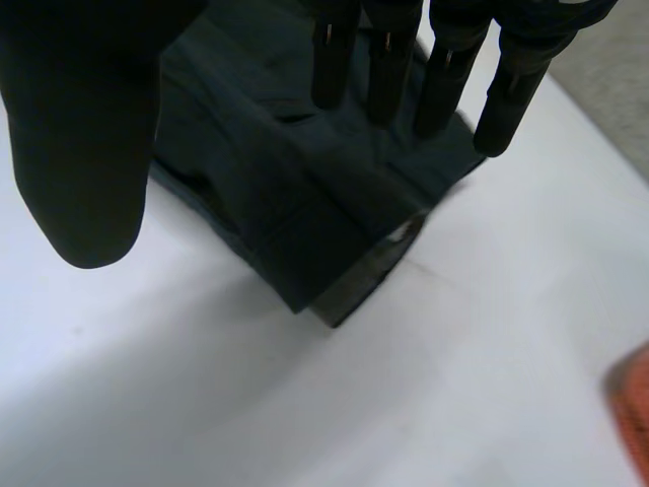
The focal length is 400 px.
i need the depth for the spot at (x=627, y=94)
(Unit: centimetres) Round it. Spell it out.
Sixty-one centimetres
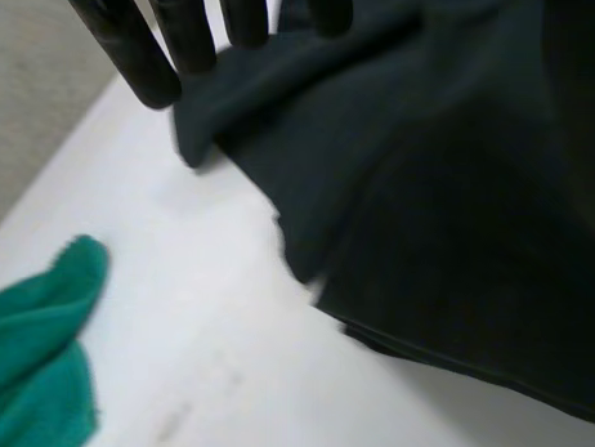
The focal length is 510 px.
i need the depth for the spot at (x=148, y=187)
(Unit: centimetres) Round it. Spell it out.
Forty-eight centimetres
